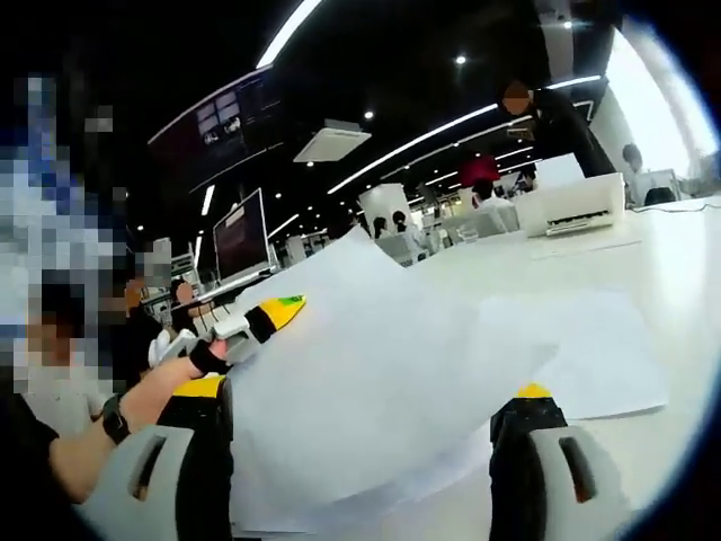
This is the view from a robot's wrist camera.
> In the actual world, the monitor @ x=239, y=239 is how far from pixel x=206, y=115, in mm? Number only.
491
> depth check: pixel x=234, y=348 beyond the monitor @ x=239, y=239? Yes or no?
no
> Compare the depth of pixel x=206, y=115 and pixel x=436, y=234; which is closer to the camera?
pixel x=206, y=115
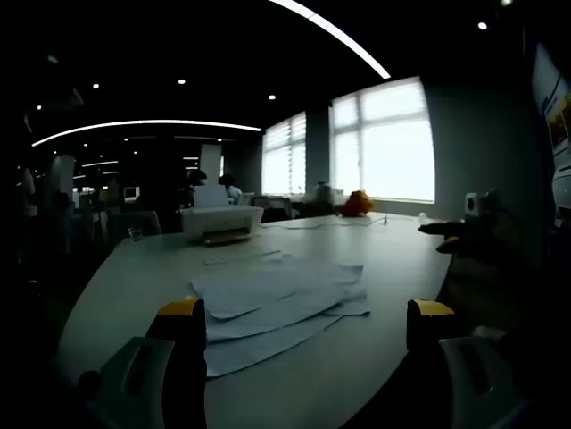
> In the actual world, pixel x=384, y=115 is how far from the papers @ x=277, y=299, in mm? Number only.
2785
> depth check: the papers @ x=277, y=299 beyond pixel x=384, y=198? Yes or no?
no
> Compare the depth of pixel x=432, y=118 and pixel x=216, y=304; which is closer to the camera?
pixel x=216, y=304
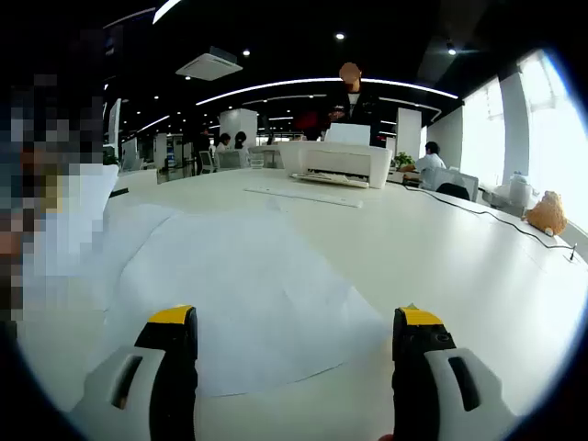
> In the actual world, pixel x=387, y=246 is how far from the loose sheets @ x=234, y=294, in mm? Number only.
188
> depth check: the loose sheets @ x=234, y=294 beyond pixel x=159, y=139? Yes or no?
no
> Compare the depth of pixel x=423, y=264 and pixel x=423, y=96; which is closer to the camera?
pixel x=423, y=264
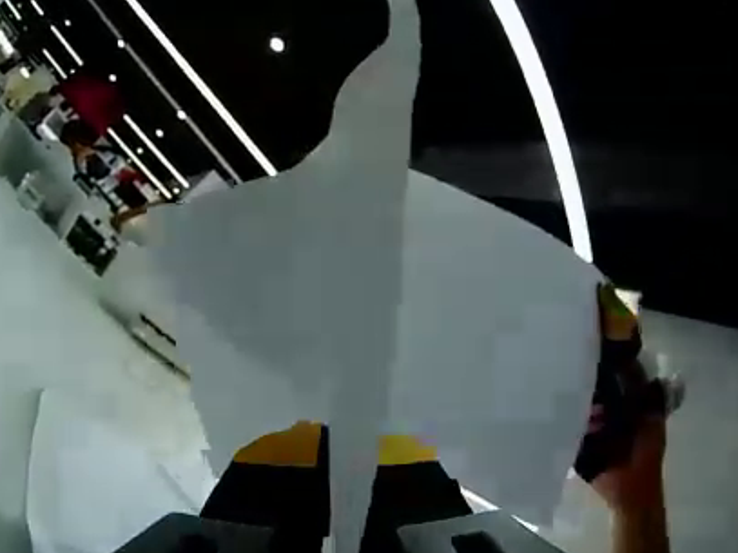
> In the actual world, pixel x=42, y=300 is how far from pixel x=129, y=26, in mm? Number only.
5258
> depth check: pixel x=499, y=4 beyond pixel x=129, y=26? Yes or no?
no
> Compare the depth of pixel x=472, y=144 and pixel x=140, y=503; which is closer to the camera?
pixel x=140, y=503
